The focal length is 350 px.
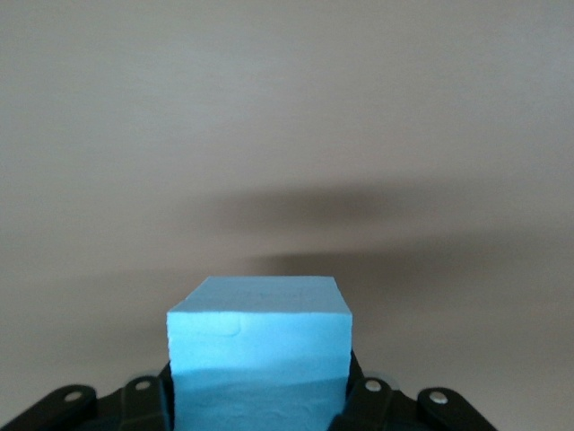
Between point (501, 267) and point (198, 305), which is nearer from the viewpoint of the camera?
point (198, 305)

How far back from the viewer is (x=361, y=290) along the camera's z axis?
0.881 ft

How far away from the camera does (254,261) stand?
0.851 feet

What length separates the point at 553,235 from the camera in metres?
0.268

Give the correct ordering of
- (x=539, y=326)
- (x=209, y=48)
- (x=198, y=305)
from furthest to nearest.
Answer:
(x=539, y=326), (x=209, y=48), (x=198, y=305)

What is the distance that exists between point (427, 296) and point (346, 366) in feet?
0.579

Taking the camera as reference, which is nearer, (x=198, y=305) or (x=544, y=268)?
(x=198, y=305)

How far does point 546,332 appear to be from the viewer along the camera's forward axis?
0.932ft

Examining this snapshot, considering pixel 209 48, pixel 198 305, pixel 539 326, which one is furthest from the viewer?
pixel 539 326

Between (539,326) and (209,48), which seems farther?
(539,326)

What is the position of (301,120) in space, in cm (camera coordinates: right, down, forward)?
(0.8, -6.8, 23.9)

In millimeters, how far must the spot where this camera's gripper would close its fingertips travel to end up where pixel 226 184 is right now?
125

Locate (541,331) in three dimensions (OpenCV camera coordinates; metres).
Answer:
(0.207, 0.093, 0.284)

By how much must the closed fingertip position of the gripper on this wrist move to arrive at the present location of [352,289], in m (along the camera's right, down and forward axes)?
(0.058, -0.008, 0.103)

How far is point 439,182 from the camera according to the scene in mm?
253

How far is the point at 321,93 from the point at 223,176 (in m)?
0.088

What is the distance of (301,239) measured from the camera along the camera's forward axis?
258 millimetres

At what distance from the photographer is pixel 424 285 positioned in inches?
10.69

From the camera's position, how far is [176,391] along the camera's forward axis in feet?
0.396

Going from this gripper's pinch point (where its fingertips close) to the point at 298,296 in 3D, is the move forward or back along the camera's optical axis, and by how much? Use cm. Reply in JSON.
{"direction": "back", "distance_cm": 2.9}

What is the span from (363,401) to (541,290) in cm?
24.9

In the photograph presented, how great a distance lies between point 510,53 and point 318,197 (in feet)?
0.533

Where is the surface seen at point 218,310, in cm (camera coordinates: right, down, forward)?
(-2.4, 3.1, 11.8)

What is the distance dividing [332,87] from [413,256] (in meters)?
0.138

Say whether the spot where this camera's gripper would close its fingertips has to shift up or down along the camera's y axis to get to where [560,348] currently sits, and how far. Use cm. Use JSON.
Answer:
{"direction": "down", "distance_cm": 4.6}

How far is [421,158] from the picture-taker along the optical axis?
0.815ft
